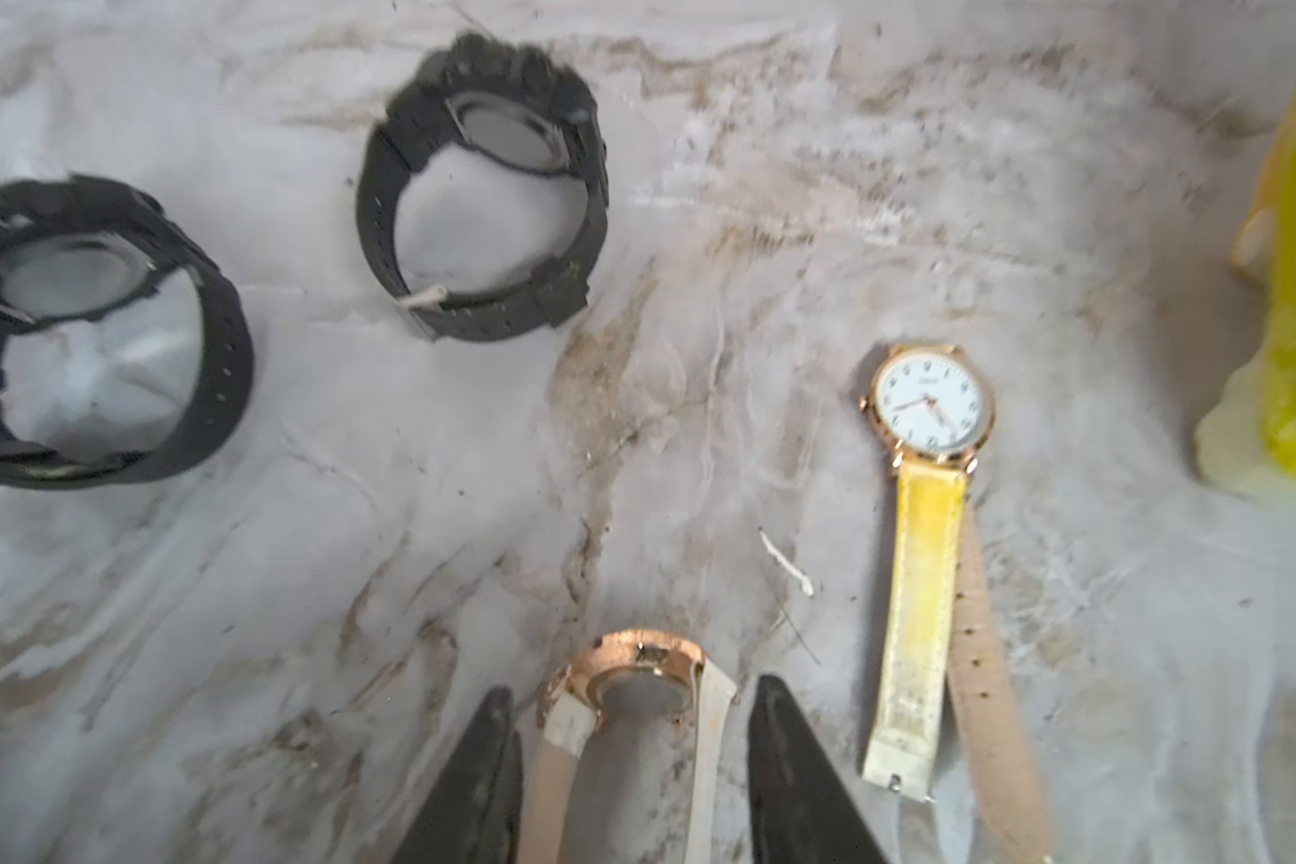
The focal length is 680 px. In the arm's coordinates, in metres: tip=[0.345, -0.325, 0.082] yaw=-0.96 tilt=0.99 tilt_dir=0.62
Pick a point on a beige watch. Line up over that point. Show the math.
Beige watch: at (643, 673)
Where the gripper would land: (625, 730)
Error right in the picture ≈ 0.004 m
Error up in the picture ≈ 0.011 m
Picture right, in the arm's axes = (cos(yaw), sin(yaw)) = (cos(-0.96), sin(-0.96)) = (0.574, -0.819)
Picture up, in the arm's axes = (-sin(yaw), cos(yaw)) = (0.819, 0.574)
Move = error right × picture right + error up × picture up = 0.004 × (0.574, -0.819) + 0.011 × (0.819, 0.574) = (0.011, 0.003) m
Target = tip + move = (0.345, -0.325) + (0.011, 0.003) = (0.356, -0.322) m
Distance to move = √(0.011² + 0.003²) = 0.011 m
Already lined up (within 0.02 m)? 0.011 < 0.02, so yes
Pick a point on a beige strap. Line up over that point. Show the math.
Beige strap: at (1007, 778)
Where the gripper would land: (625, 730)
Error right in the picture ≈ 0.081 m
Error up in the picture ≈ -0.009 m
Picture right, in the arm's axes = (cos(yaw), sin(yaw)) = (cos(-0.96), sin(-0.96)) = (0.574, -0.819)
Picture up, in the arm's axes = (-sin(yaw), cos(yaw)) = (0.819, 0.574)
Move = error right × picture right + error up × picture up = 0.081 × (0.574, -0.819) + (-0.009) × (0.819, 0.574) = (0.039, -0.072) m
Target = tip + move = (0.345, -0.325) + (0.039, -0.072) = (0.384, -0.397) m
Distance to move = √(0.039² + (-0.072)²) = 0.082 m
Already lined up (within 0.02 m)? 0.082 ≥ 0.02, so no
